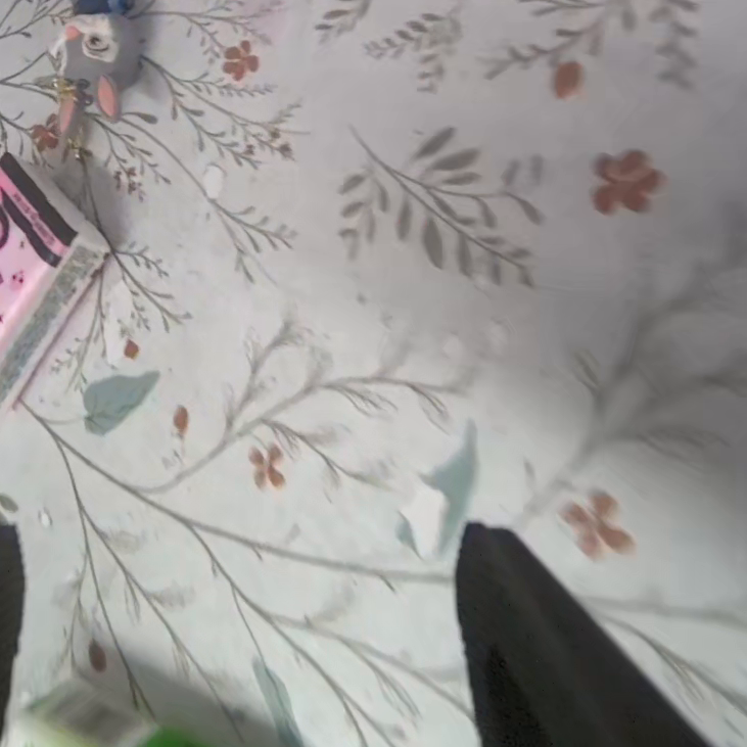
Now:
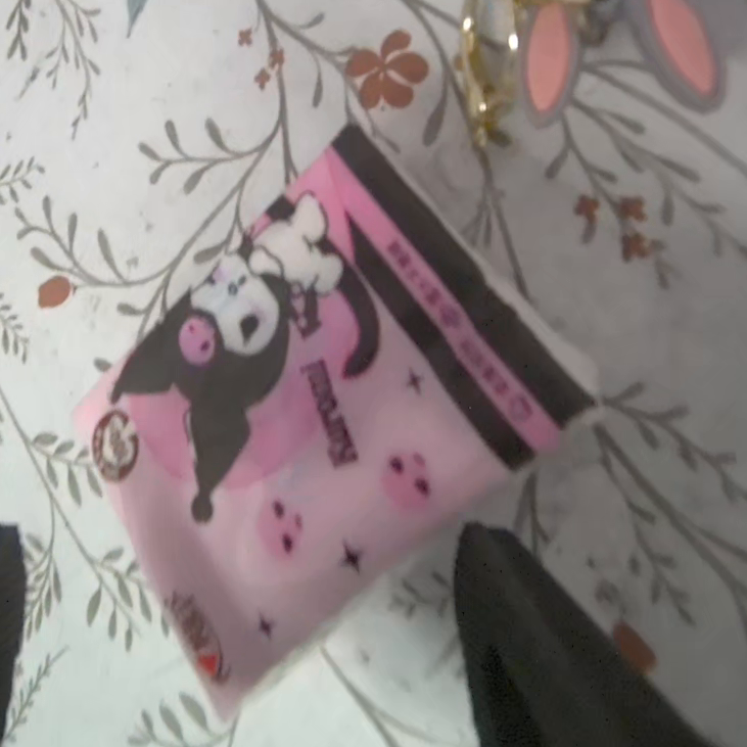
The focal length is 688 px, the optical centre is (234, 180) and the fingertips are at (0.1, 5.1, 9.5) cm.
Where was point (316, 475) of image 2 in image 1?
out of view
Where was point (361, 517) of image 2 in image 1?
[2, 301]
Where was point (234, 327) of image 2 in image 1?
out of view
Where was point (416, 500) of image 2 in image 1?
[20, 286]
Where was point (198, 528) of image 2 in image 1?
out of view
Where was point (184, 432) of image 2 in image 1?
out of view
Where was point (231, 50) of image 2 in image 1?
out of view
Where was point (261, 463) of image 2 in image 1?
out of view
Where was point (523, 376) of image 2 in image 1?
[54, 228]
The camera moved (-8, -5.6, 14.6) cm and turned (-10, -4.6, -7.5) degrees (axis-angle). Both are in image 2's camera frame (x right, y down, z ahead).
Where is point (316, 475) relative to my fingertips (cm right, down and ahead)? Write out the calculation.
Match in image 1: out of view, so can't triangulate
Depth ≈ 10.0 cm
Right of the camera ≈ 1.2 cm
Down from the camera ≈ 4.0 cm
From the fingertips = (right, down, depth) - fingertips = (1.2, 4.0, 10.0) - (0.1, 5.1, 9.5) = (1.1, -1.1, 0.5) cm
Between the fingers? maybe
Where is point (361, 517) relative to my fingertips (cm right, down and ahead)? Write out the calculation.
Match in image 1: (2, 301)
Lens distortion: small
Without the rotation = (2, 301) rotated by (10, 4.6, 7.5) degrees = (59, 152)
Parallax in y = 152 - 517 = -365 px
Pixels from centre = 152 - 180 = -28 px
Depth = (focal length * move down - pixels from centre * move ahead) / parallax = (688 * (-5.6) - (-28) * 14.6) / (-365) = (-3852.8 - (-408.8)) / (-365) = -3444 / (-365) = 9.4 cm
Right of the camera ≈ 1.7 cm
Down from the camera ≈ 4.3 cm
From the fingertips = (right, down, depth) - fingertips = (1.7, 4.3, 9.4) - (0.1, 5.1, 9.5) = (1.6, -0.8, -0.1) cm
Between the fingers? yes
